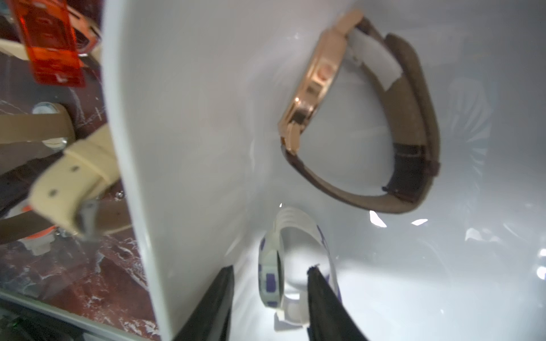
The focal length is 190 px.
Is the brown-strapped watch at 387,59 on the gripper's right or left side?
right
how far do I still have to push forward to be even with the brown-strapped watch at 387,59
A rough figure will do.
1cm
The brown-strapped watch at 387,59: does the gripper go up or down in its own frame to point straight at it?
up
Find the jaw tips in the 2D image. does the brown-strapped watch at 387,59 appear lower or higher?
higher
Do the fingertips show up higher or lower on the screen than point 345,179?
lower
